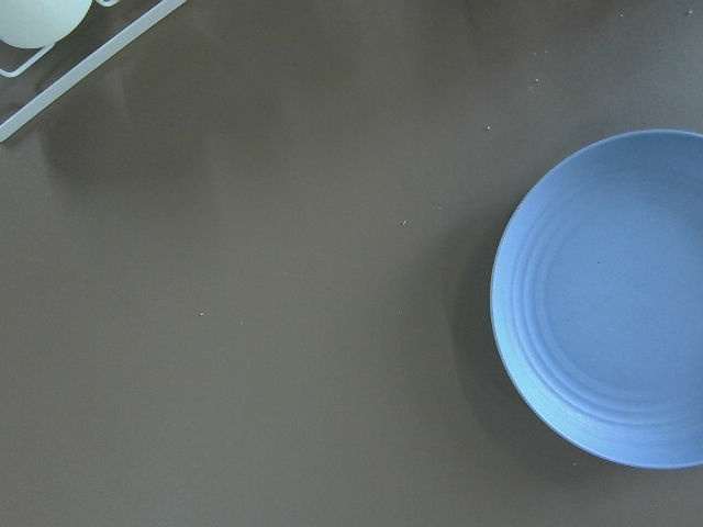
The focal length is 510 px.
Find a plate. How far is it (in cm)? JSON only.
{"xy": [597, 282], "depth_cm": 36.6}
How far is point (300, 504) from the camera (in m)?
0.372
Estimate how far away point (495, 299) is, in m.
0.350
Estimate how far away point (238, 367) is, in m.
0.373
